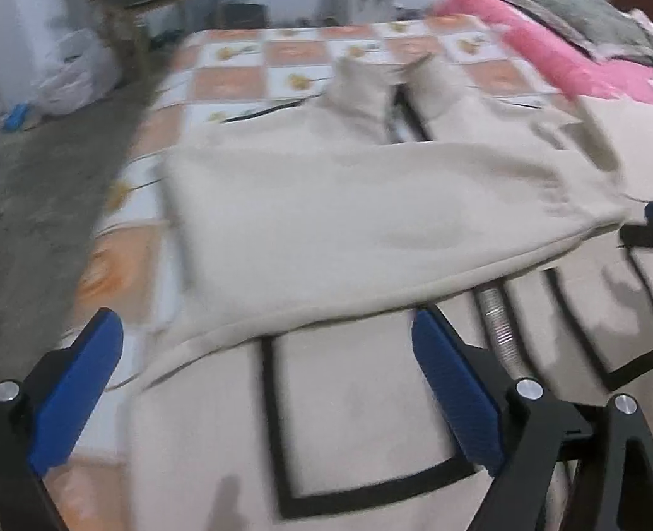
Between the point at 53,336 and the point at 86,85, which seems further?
the point at 86,85

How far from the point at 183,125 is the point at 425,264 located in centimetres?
29.0

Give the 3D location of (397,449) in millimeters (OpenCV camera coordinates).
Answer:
(44, 108, 206)

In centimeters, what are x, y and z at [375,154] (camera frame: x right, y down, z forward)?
(4.7, -10.3, 35.4)

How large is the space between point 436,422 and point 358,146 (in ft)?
0.855

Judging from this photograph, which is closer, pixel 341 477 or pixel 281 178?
pixel 341 477

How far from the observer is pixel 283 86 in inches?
17.53

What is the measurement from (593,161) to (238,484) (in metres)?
0.461

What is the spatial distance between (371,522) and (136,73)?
5.857 ft

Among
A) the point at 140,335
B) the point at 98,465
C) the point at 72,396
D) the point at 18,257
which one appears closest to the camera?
the point at 72,396

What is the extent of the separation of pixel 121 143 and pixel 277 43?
0.859 meters

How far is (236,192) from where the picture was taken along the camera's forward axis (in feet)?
1.029

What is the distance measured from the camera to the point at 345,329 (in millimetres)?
252

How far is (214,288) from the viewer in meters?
0.252

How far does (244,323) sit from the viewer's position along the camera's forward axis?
0.242 metres

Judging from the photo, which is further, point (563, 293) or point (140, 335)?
point (563, 293)

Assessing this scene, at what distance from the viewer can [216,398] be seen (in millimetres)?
219

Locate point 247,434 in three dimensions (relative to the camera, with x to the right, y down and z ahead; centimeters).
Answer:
(-4.2, 10.0, 20.7)

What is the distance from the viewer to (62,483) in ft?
0.568

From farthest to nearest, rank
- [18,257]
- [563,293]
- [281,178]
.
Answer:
[18,257], [281,178], [563,293]

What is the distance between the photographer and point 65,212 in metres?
0.925

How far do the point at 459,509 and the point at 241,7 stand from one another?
1878 mm

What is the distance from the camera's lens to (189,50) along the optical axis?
501mm
